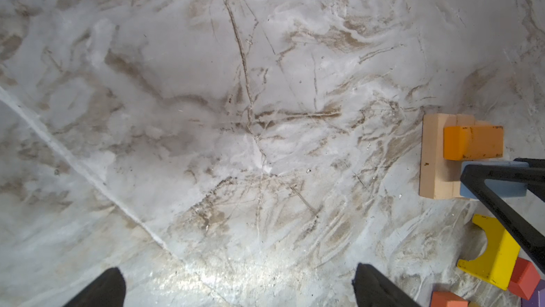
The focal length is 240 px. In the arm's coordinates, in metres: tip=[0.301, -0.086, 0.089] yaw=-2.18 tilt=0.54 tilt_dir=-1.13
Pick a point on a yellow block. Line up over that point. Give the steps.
Yellow block: pixel (491, 266)
Going straight down, the gripper lands at: (206, 220)
Offset right in the picture: about 0.271 m
Offset up in the picture: about -0.056 m
Picture right, in the arm's axes = (cos(yaw), sin(yaw)) = (cos(-2.18), sin(-2.18)) = (-0.572, -0.820)
Picture up, in the arm's axes = (-sin(yaw), cos(yaw)) = (0.820, -0.572)
Move = offset right * picture right + offset up * picture up = 0.271 * (-0.572, -0.820) + (-0.056) * (0.820, -0.572) = (-0.201, -0.190) m
New position = tip + move = (0.301, -0.086) + (-0.201, -0.190) = (0.100, -0.276) m
Distance to move = sqrt((-0.201)^2 + (-0.190)^2) = 0.277 m
Lined up before the move (within 0.02 m)? 0.277 >= 0.02, so no
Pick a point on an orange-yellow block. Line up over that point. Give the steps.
Orange-yellow block: pixel (470, 142)
Going straight down, the gripper lands at: (206, 220)
Offset right in the picture: about 0.230 m
Offset up in the picture: about 0.056 m
Picture right, in the arm's axes = (cos(yaw), sin(yaw)) = (cos(-2.18), sin(-2.18)) = (-0.572, -0.820)
Picture up, in the arm's axes = (-sin(yaw), cos(yaw)) = (0.820, -0.572)
Move = offset right * picture right + offset up * picture up = 0.230 * (-0.572, -0.820) + 0.056 * (0.820, -0.572) = (-0.086, -0.221) m
New position = tip + move = (0.301, -0.086) + (-0.086, -0.221) = (0.215, -0.307) m
Distance to move = sqrt((-0.086)^2 + (-0.221)^2) = 0.237 m
Lined up before the move (within 0.02 m)? 0.237 >= 0.02, so no
